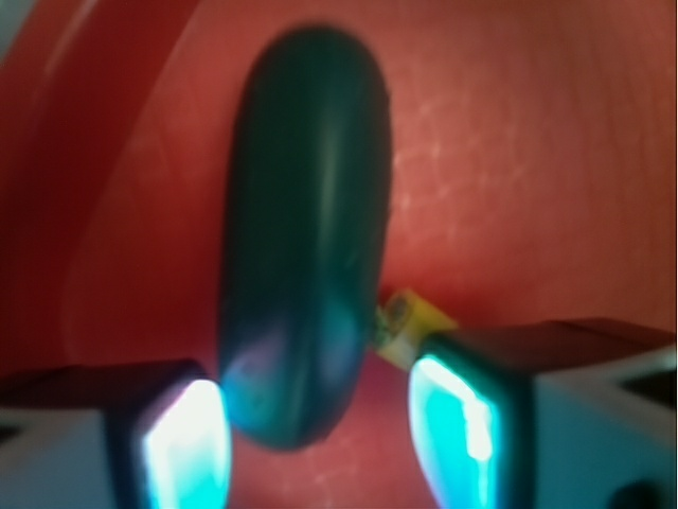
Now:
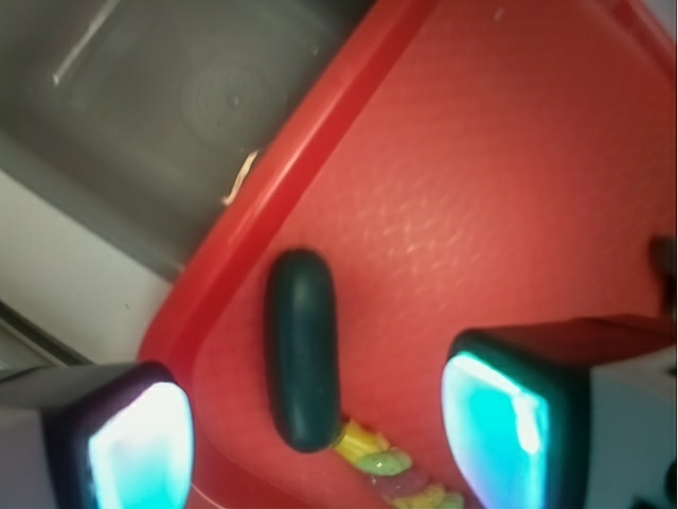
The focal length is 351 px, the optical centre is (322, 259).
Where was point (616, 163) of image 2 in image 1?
out of view
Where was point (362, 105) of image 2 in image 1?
out of view
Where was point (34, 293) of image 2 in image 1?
out of view
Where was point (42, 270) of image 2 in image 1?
out of view
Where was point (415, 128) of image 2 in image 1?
out of view
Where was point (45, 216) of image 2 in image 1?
out of view
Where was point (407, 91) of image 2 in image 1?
out of view
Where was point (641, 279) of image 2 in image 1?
out of view
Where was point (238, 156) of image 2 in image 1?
out of view
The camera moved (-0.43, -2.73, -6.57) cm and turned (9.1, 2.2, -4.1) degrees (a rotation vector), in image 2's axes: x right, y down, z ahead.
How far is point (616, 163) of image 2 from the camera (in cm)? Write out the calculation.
In image 1: out of view, so can't triangulate
Depth by eye ~ 14.8 cm
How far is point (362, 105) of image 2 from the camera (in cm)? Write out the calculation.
In image 1: out of view, so can't triangulate
Depth by eye ~ 13.5 cm
